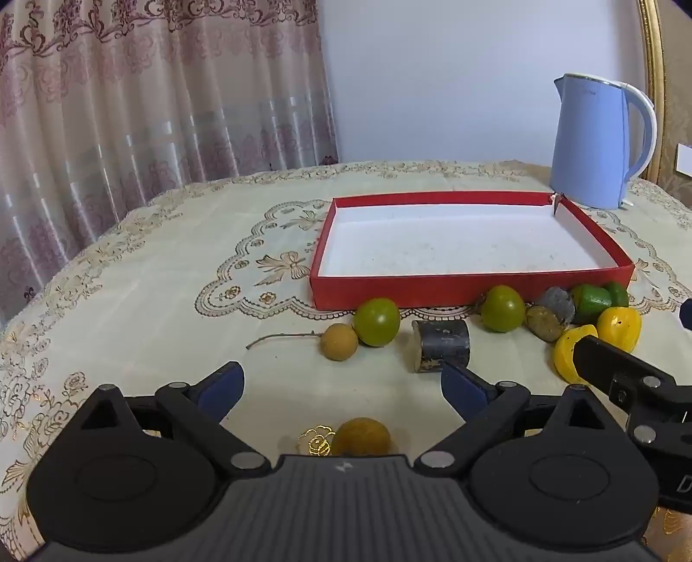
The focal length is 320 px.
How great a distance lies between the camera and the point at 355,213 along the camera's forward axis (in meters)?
0.409

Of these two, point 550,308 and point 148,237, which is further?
point 148,237

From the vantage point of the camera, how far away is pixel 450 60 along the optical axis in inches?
37.67

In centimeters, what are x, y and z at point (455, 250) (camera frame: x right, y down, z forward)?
(11.9, -3.9, 33.1)

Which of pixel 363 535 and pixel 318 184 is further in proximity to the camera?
pixel 318 184

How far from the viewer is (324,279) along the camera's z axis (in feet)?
0.839

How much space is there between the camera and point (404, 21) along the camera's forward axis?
92.3 cm

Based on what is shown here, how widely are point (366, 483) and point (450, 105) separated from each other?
1.323 metres

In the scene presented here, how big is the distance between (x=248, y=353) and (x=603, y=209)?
58.2cm

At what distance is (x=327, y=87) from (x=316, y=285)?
1292mm

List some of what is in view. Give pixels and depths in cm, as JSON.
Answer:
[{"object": "desk", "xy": [129, 302], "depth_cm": 32.1}, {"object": "stem", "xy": [286, 334], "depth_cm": 25.6}, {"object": "red box", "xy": [471, 292], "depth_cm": 24.7}, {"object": "green fruit", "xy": [376, 321], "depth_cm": 22.3}, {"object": "blue kettle", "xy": [596, 138], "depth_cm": 36.8}]

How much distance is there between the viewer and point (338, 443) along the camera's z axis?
0.156m

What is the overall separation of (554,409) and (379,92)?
1.358 m

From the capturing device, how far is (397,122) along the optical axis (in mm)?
1196

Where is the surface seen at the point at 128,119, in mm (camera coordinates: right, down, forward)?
(-624, -485, 690)

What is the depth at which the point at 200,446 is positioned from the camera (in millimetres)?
64

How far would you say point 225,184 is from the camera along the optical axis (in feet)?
2.188
